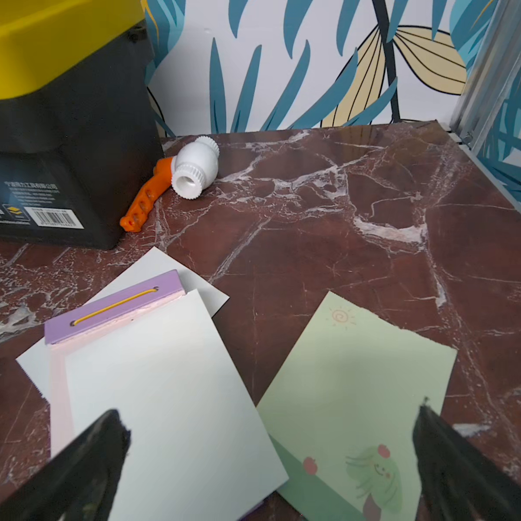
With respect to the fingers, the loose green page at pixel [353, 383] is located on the right.
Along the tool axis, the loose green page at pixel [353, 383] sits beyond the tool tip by 0.070 meters.
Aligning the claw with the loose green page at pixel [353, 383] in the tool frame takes 0.054 meters right and 0.061 meters down.
